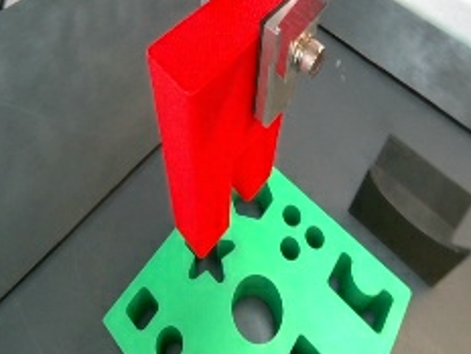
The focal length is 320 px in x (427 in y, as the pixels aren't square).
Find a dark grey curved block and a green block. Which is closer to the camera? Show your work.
Dark grey curved block: at (413, 206), depth ~ 43.1 cm
Green block: at (368, 352), depth ~ 30.7 cm
Compare the depths: 30.7 < 43.1
Closer to the camera: green block
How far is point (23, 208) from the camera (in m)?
0.37
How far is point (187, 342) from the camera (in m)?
0.31
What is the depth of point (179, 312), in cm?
32.0
